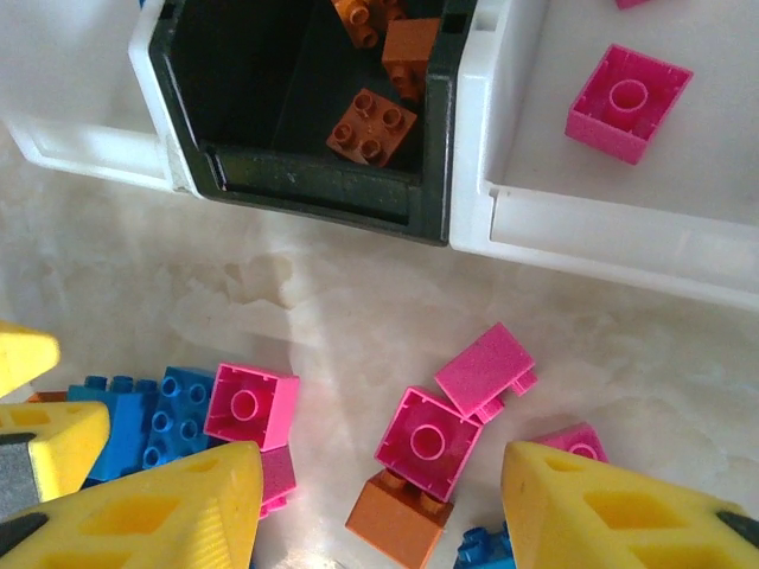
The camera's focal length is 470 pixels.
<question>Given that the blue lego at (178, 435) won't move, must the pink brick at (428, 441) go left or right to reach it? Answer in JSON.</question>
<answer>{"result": "left"}</answer>
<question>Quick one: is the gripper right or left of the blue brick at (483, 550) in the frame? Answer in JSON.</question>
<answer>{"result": "left"}</answer>
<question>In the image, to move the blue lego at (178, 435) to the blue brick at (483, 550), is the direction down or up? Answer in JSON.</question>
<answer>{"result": "down"}</answer>
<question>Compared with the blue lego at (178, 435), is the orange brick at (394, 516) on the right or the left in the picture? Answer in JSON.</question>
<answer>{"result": "right"}</answer>
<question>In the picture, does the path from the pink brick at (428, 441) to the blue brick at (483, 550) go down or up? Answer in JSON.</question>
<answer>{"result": "down"}</answer>
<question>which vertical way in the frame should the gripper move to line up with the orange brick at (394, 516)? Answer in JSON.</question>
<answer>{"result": "down"}</answer>
